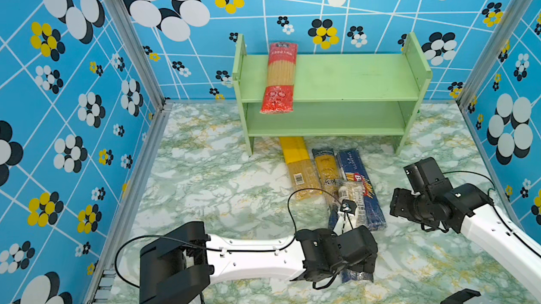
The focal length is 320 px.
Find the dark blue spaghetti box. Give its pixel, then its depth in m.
(351, 168), 0.993 m
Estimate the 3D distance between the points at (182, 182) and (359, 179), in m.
0.554
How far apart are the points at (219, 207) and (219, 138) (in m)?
0.267
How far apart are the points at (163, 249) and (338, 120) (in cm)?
66.9
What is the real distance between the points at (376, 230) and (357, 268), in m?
0.225
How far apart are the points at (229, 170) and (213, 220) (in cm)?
17.3
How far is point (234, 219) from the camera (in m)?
0.924
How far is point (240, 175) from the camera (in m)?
1.022
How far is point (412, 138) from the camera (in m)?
1.112
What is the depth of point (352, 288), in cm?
81.2
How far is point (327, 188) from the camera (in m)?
0.960
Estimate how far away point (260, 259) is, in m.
0.494
